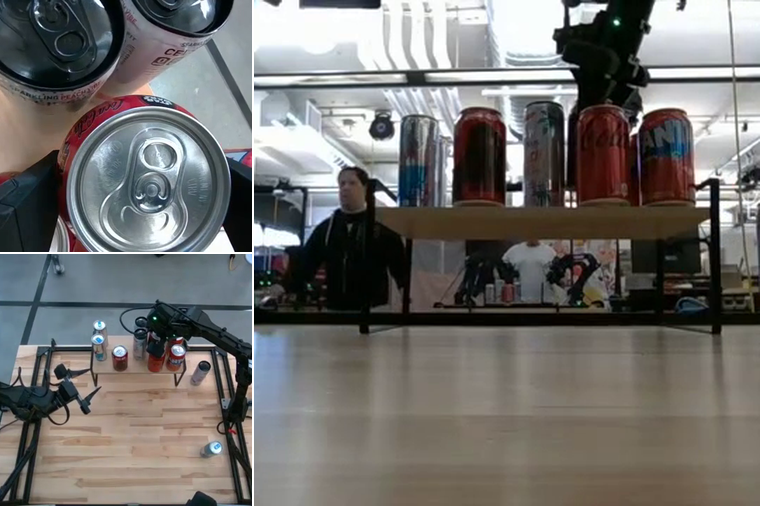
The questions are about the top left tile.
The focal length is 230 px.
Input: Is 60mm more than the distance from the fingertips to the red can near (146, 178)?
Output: Yep
